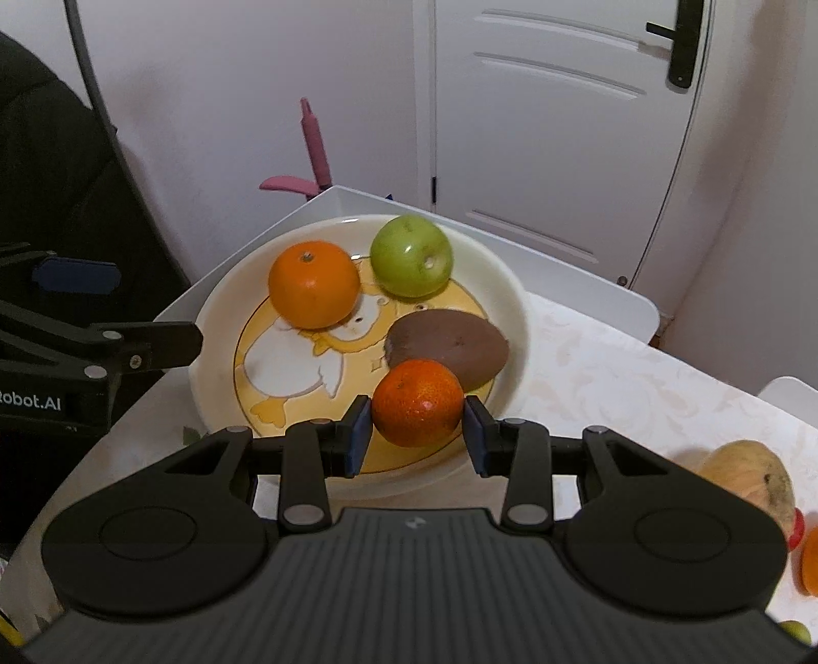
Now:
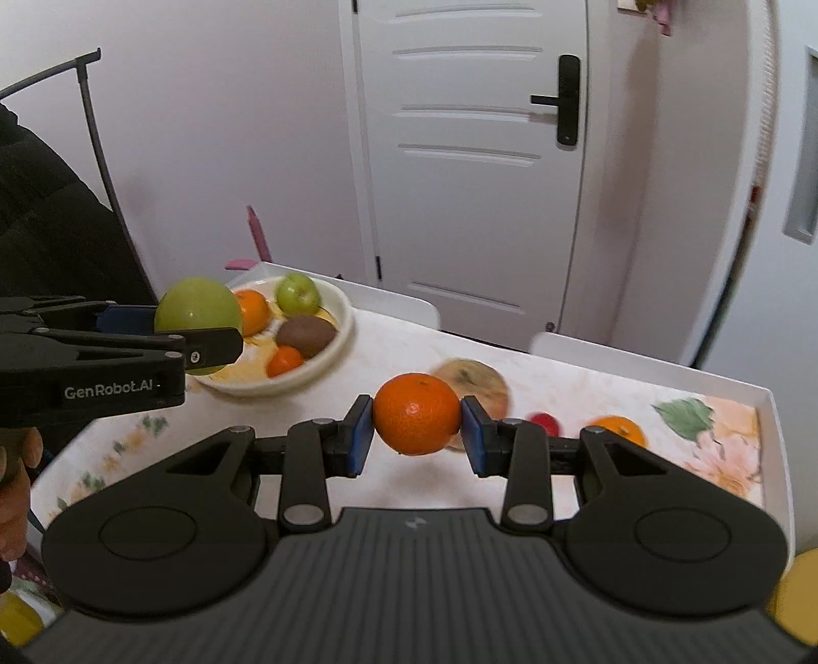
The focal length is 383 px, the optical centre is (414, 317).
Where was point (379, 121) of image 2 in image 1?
[452, 23]
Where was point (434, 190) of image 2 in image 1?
[513, 109]
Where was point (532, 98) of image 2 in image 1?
[647, 26]
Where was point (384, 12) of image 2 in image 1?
out of view
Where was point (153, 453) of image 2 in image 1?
hidden
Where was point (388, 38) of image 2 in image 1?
out of view
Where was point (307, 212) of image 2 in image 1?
[359, 119]
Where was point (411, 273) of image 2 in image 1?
[472, 199]
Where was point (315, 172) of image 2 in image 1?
[371, 73]
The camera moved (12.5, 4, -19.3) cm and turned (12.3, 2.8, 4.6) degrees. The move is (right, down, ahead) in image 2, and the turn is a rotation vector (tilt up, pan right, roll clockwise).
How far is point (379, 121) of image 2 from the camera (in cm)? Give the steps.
Same point in image 1: (452, 23)
Lens distortion: too large to triangulate
Estimated depth ≈ 121.1 cm
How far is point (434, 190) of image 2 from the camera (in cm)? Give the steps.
Same point in image 1: (513, 109)
Lens distortion: too large to triangulate
Estimated depth ≈ 127.0 cm
